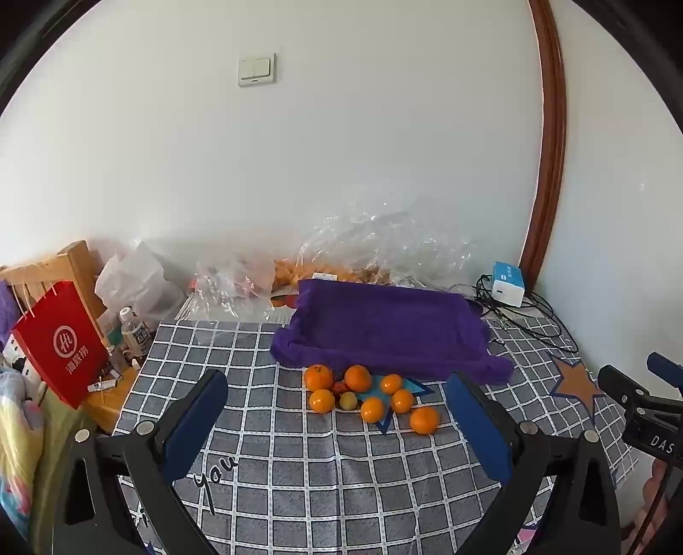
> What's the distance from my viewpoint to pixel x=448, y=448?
I'd estimate 28.1 centimetres.
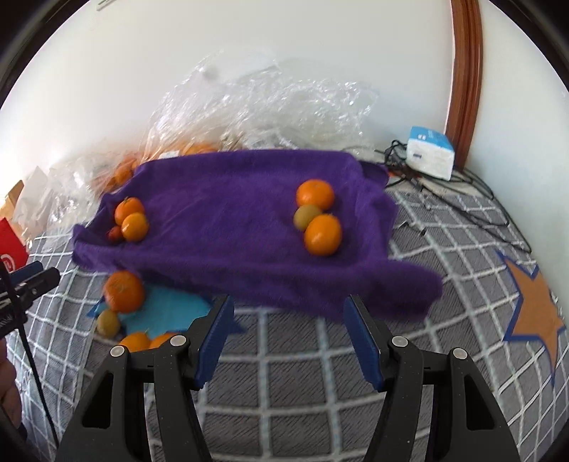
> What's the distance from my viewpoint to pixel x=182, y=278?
I'd estimate 15.8 centimetres.
